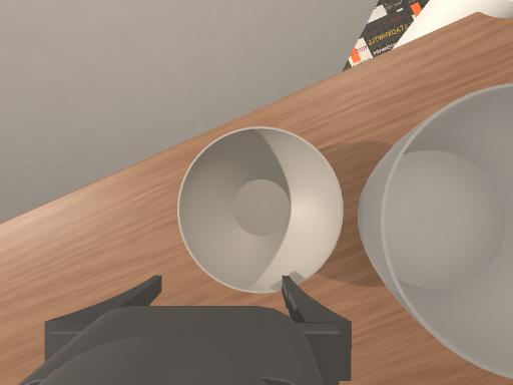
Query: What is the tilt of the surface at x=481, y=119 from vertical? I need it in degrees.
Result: ~12°
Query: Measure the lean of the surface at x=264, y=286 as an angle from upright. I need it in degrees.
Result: ~18°
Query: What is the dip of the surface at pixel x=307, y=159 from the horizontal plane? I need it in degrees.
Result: ~60°
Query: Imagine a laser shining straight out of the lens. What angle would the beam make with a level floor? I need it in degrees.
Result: ~85°
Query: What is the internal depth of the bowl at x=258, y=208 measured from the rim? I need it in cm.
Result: ~4.8 cm
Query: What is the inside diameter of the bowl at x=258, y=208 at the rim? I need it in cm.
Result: ~12.9 cm
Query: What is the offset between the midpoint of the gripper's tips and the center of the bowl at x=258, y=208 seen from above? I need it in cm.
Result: ~5.5 cm
